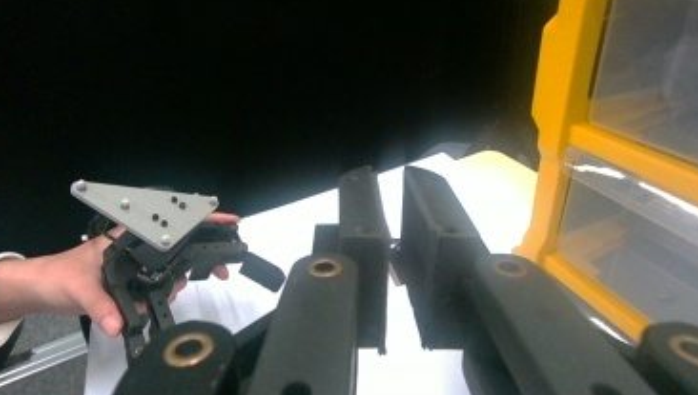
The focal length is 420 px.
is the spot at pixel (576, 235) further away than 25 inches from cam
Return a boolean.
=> False
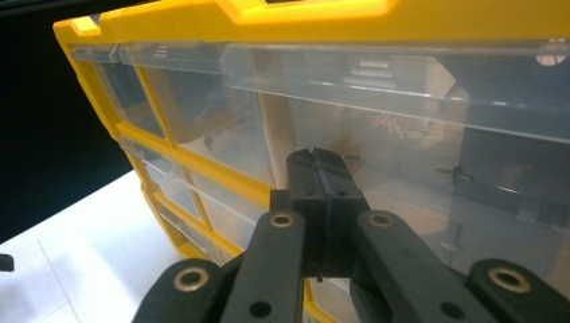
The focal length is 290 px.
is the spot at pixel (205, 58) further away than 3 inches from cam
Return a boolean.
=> True
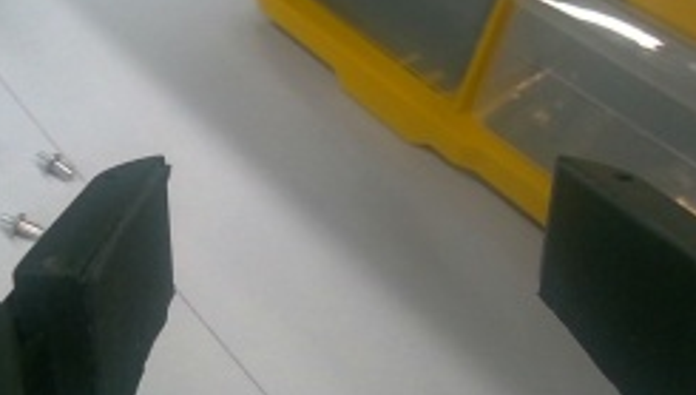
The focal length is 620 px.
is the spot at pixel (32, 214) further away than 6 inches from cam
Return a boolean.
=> True
